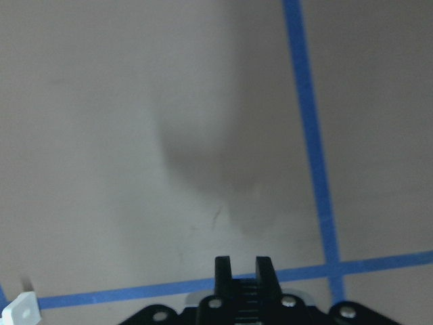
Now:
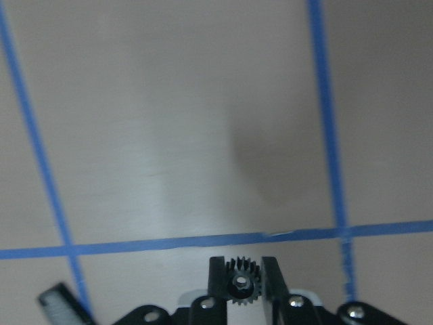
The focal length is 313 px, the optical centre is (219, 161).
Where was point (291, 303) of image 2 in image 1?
on the gripper
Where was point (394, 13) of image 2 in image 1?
out of view
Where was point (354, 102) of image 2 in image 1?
out of view
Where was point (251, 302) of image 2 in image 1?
moved
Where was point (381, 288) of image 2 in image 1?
out of view
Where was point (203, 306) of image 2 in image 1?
on the gripper
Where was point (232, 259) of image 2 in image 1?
moved
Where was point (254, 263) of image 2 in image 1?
moved
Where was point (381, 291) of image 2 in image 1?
out of view
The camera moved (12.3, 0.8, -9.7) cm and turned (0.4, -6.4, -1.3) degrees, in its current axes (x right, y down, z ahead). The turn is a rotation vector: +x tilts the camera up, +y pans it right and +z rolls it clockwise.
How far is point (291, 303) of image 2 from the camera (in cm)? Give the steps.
Same point in image 1: it moves with the camera, so can't triangulate
Depth ≈ 11.2 cm
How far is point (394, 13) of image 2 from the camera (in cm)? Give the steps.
Same point in image 1: out of view, so can't triangulate
Depth ≈ 22.1 cm
